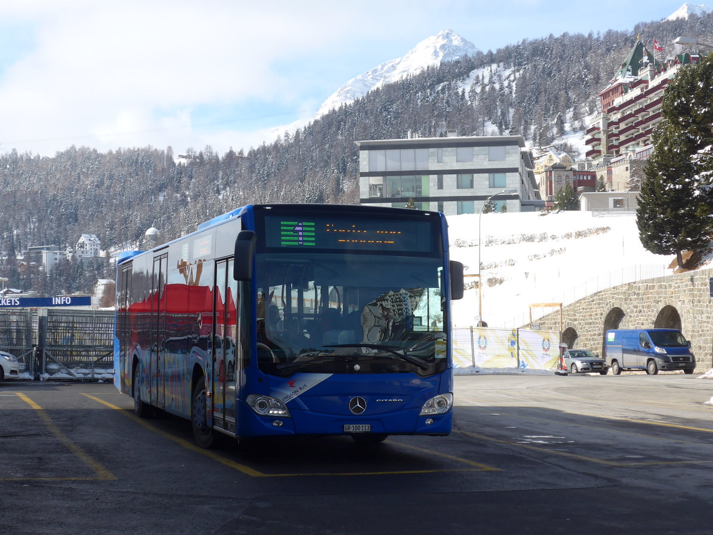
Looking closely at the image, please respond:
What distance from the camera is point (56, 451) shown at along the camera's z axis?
10430mm

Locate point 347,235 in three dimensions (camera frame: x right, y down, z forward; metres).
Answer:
(-0.10, -0.36, 9.63)

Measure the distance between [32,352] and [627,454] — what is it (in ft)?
71.8

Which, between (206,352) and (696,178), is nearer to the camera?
(206,352)

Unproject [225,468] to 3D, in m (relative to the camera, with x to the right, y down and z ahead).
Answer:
(-1.44, 2.20, 9.29)

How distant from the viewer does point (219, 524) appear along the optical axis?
6.44 metres

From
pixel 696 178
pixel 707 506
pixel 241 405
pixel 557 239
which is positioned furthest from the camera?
pixel 557 239

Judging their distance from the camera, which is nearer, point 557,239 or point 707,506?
point 707,506

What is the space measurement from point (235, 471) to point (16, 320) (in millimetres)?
20702

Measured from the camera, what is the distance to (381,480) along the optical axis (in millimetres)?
8633

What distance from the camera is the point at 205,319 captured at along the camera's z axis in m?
10.6

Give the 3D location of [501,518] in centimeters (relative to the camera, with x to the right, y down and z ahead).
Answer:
(115, 200, 674)

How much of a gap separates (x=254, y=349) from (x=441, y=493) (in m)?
2.57

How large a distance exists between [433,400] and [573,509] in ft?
8.61

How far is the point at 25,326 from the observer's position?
27453mm

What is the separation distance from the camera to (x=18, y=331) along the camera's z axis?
27.4m

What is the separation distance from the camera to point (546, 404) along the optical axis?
65.2 feet

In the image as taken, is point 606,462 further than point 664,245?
No

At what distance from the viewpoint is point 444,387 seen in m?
9.59

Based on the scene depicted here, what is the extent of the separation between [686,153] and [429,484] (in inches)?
1651

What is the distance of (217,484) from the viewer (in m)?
8.25

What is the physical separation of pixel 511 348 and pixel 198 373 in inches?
1263

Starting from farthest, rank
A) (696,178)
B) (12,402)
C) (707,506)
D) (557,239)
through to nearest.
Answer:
1. (557,239)
2. (696,178)
3. (12,402)
4. (707,506)
